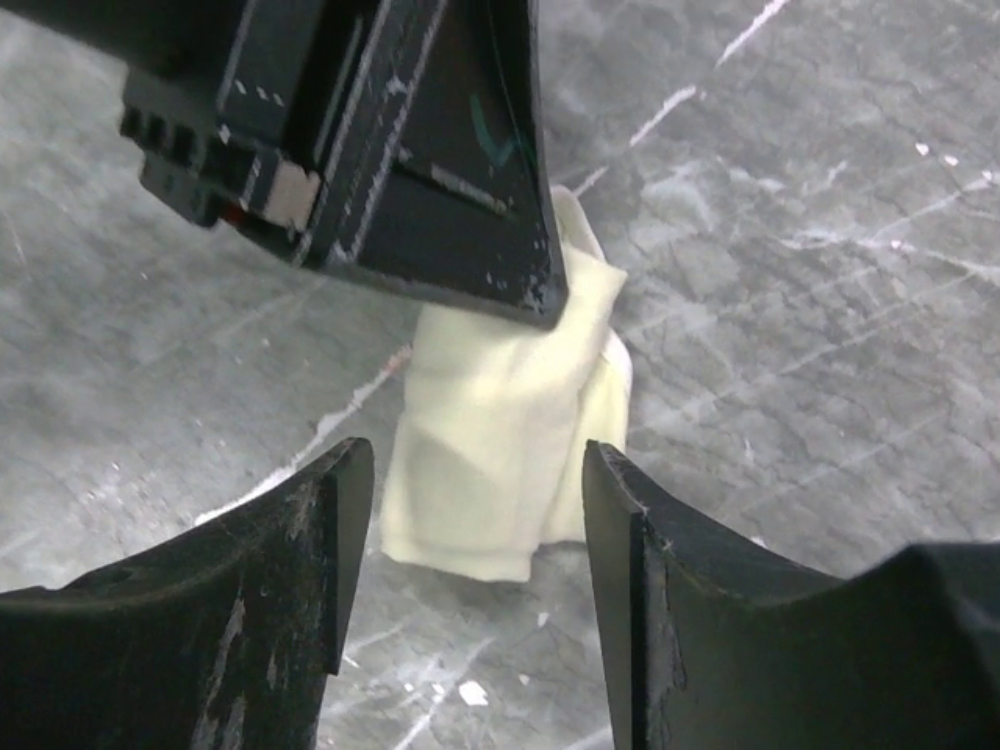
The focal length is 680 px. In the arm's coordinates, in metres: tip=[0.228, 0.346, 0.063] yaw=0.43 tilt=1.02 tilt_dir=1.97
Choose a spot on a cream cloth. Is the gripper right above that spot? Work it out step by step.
Cream cloth: at (517, 391)
Going straight down, the gripper lands at: (477, 460)
Gap right in the image: about 0.011 m
Gap up in the image: about 0.018 m
Image right, in the arm's axes = (cos(yaw), sin(yaw)) = (cos(0.43), sin(0.43)) = (0.909, 0.417)
Image up, in the arm's axes = (-sin(yaw), cos(yaw)) = (-0.417, 0.909)
Move = gap right * image right + gap up * image up = 0.011 * (0.909, 0.417) + 0.018 * (-0.417, 0.909) = (0.002, 0.021) m
Goal = tip + move = (0.228, 0.346) + (0.002, 0.021) = (0.230, 0.367) m
Distance to move = sqrt(0.002^2 + 0.021^2) = 0.021 m
Lined up (within 0.02 m)? 0.021 >= 0.02, so no
